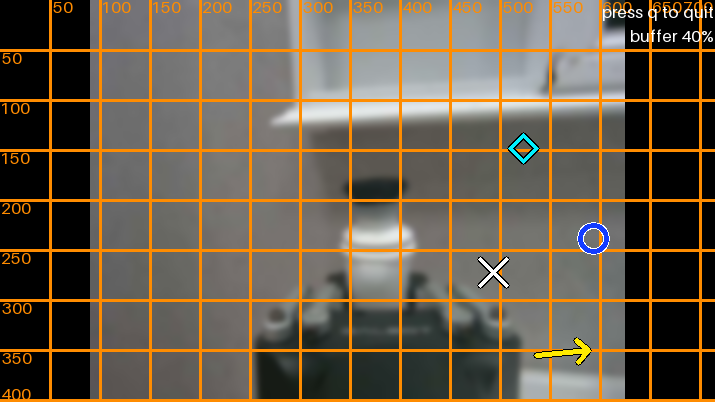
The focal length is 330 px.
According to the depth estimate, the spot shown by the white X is 19 inches from the camera.
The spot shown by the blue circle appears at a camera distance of 17 inches.
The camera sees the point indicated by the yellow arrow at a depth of 18 inches.
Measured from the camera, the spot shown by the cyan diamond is 17 inches away.
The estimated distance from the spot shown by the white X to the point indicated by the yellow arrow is 7 inches.
